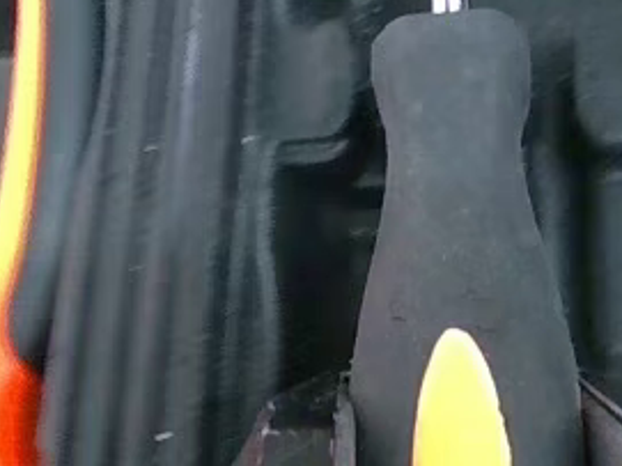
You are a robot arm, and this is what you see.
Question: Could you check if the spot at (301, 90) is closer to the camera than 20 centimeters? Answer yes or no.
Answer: yes

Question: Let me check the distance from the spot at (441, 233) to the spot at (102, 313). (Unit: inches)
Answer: 1.9

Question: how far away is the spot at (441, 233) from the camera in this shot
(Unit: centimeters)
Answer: 8.5

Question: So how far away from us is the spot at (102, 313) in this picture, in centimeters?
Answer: 11.2

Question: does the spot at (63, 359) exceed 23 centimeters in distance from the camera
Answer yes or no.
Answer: no

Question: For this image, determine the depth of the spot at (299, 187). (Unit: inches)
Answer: 4.7

